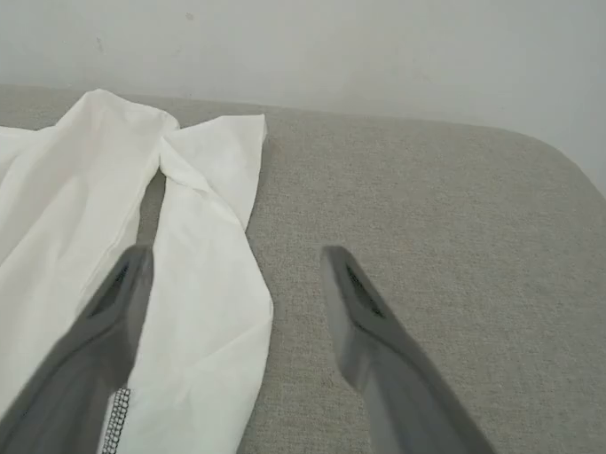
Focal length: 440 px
Operator: i need the depth for pixel (572,204)
Measure in centimeters.
Robot: 42.1 cm.
Operator: Any idea how far pixel (572,204) is from pixel (176,4) (centimeters)?
Robot: 48.0 cm.
Operator: What's the depth of pixel (457,246) in this frame (centimeters)?
Robot: 34.1 cm.
